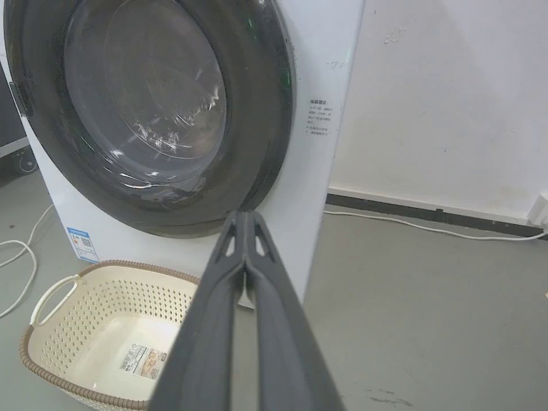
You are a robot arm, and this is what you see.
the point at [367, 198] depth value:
102.9 cm
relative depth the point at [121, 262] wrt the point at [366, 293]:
-20.4 cm
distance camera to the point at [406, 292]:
76.7 cm
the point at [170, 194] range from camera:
47.6 cm
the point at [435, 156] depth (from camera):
91.7 cm
